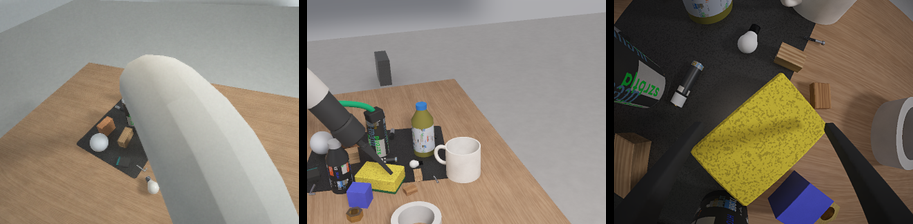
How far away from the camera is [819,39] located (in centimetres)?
19.2

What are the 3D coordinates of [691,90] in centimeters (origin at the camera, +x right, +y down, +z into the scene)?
(-7.8, -2.2, 16.3)

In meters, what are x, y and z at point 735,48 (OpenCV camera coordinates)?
(-0.033, -0.072, 0.173)

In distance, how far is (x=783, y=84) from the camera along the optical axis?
5.39 inches

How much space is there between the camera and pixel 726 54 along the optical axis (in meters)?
0.171

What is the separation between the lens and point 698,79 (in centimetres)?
16.5

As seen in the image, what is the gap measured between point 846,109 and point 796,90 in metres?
0.096

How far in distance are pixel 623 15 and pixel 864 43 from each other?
1.282ft

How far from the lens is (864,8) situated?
8.44 inches

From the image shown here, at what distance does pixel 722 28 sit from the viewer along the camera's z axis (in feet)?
0.565

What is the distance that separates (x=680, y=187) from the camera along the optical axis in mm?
153

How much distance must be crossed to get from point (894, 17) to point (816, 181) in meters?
0.379

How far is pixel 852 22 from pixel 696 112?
264mm

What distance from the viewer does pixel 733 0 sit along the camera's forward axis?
177 millimetres

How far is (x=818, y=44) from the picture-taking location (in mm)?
191

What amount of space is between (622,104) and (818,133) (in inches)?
9.01

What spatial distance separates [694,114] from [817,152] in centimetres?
14.6

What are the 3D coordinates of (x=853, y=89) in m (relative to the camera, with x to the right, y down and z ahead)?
(0.123, -0.029, 0.193)
